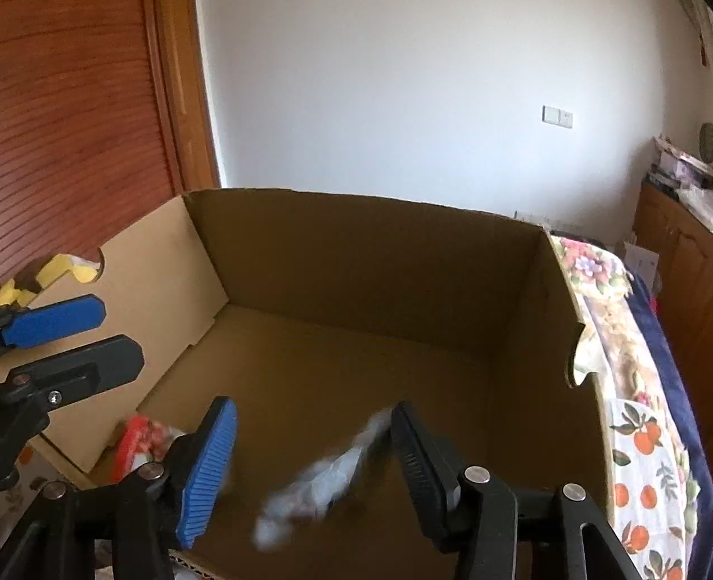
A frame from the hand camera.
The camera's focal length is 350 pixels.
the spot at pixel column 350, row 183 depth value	1.94 m
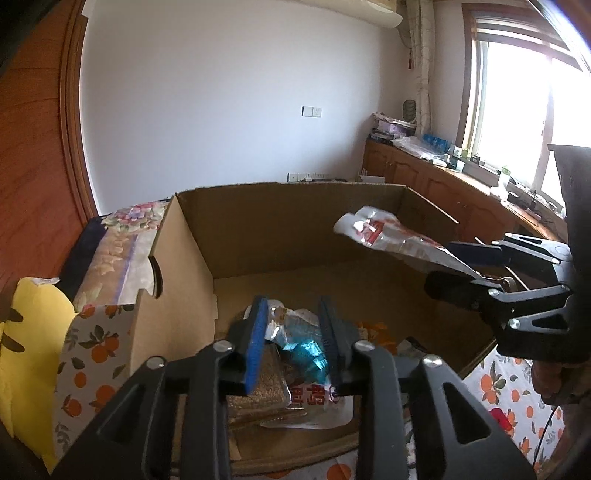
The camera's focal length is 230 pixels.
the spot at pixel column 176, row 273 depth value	0.16 m
